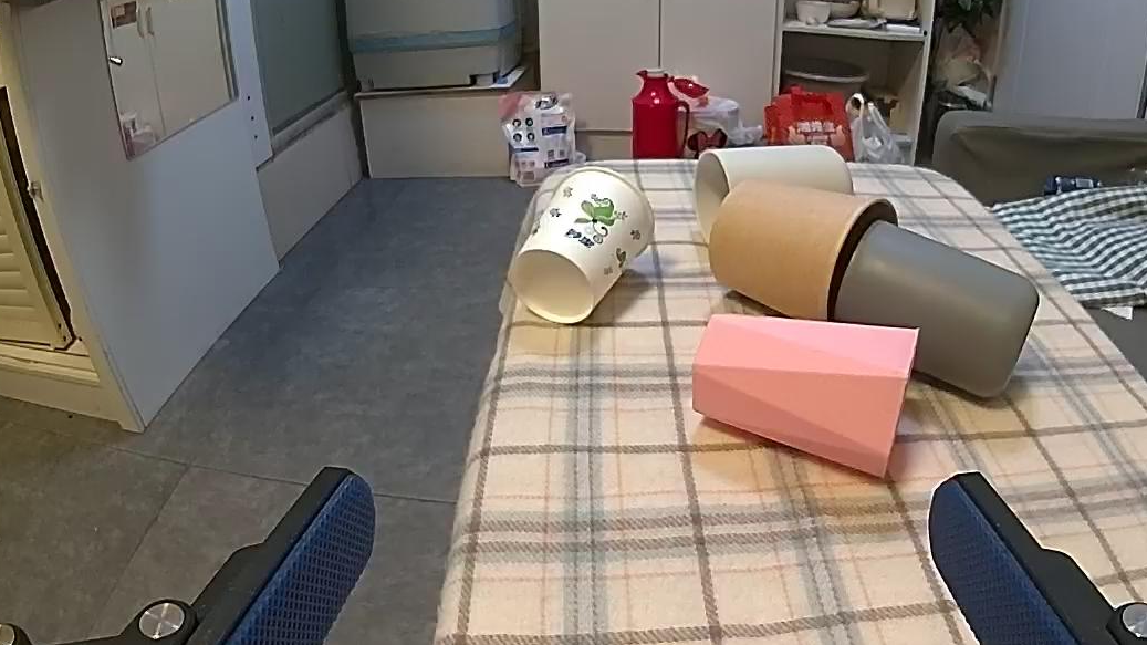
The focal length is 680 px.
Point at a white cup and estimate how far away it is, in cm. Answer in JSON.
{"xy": [597, 221], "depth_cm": 39.8}
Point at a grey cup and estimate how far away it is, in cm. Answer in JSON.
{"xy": [972, 311], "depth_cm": 30.9}
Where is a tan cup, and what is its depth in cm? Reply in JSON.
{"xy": [782, 241], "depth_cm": 37.3}
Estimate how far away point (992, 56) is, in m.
2.061
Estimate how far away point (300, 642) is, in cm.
7.6
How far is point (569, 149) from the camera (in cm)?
192.8
